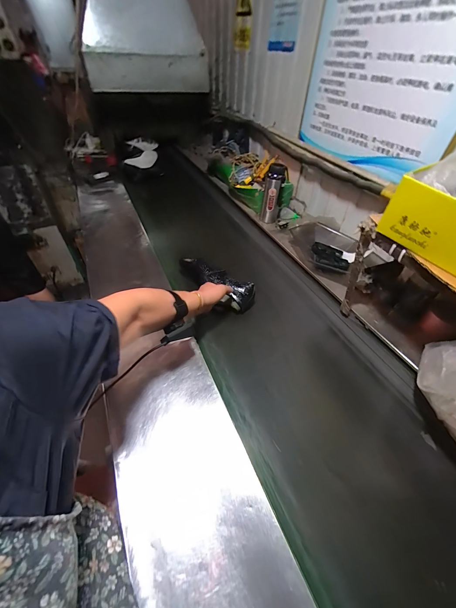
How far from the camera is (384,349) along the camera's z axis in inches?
27.12

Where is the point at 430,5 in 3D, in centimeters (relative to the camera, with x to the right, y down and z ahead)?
(47.8, -70.5, 58.9)

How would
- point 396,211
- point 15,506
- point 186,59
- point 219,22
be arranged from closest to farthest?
1. point 15,506
2. point 396,211
3. point 186,59
4. point 219,22

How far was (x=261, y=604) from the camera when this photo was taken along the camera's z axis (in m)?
0.341

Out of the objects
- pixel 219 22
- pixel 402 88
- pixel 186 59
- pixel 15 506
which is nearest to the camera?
pixel 15 506

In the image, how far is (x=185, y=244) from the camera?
5.429 feet

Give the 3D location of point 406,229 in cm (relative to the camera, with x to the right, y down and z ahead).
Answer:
(36.4, -15.3, 50.9)

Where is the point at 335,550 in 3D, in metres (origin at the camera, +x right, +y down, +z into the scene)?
(0.176, 0.405, 0.409)

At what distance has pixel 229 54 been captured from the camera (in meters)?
1.525

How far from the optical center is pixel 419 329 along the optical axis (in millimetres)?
724

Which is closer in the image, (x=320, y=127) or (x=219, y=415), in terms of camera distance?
(x=219, y=415)

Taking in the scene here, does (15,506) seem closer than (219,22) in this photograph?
Yes

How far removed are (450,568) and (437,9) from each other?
46.93 inches

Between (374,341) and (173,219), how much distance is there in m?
1.336

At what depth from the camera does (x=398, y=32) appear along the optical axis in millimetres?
657

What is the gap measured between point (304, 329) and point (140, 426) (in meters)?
0.525

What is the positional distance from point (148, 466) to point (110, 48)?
169.1 centimetres

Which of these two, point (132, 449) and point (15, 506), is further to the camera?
point (132, 449)

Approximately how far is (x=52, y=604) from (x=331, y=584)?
38.3 centimetres

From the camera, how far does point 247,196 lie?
3.873 feet

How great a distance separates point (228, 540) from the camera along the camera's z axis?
386mm

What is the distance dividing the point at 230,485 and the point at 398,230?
597mm

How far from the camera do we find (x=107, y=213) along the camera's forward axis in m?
1.085
